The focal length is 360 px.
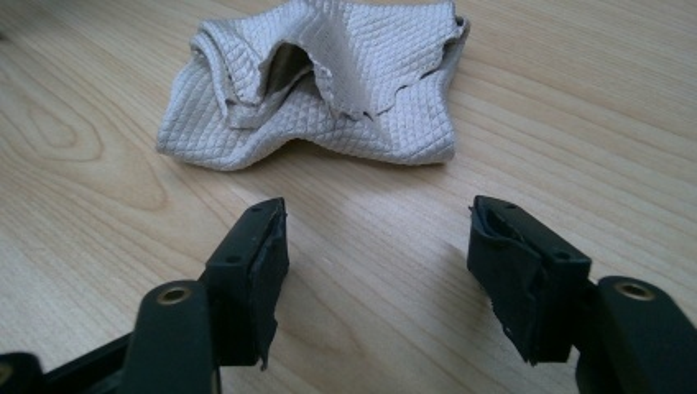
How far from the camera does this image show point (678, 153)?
129 mm

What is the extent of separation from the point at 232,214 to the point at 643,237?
0.131m

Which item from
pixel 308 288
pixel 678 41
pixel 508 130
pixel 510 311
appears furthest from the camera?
pixel 678 41

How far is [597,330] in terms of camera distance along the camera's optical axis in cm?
6.0

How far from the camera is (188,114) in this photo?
4.75 inches

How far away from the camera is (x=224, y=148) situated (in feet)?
0.398

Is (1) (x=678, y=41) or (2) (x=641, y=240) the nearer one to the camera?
(2) (x=641, y=240)

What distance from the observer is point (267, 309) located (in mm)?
74

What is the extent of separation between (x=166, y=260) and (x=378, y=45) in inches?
4.40

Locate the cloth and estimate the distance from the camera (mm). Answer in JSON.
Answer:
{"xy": [329, 91], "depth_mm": 91}

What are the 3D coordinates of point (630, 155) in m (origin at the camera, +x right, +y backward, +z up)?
(0.103, -0.128, 0.016)

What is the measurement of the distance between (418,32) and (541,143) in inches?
2.47

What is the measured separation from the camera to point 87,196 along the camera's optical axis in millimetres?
121

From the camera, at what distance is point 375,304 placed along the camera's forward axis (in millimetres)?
101

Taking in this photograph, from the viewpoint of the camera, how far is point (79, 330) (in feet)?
0.323

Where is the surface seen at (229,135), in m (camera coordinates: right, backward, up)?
(-0.041, -0.124, 0.022)

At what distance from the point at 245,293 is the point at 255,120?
73mm
